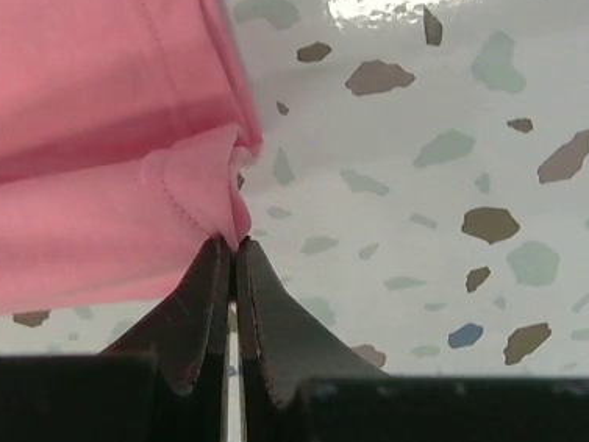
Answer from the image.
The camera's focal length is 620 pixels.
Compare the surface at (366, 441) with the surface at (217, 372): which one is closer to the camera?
surface at (366, 441)

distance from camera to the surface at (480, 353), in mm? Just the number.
272

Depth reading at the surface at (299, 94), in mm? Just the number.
197

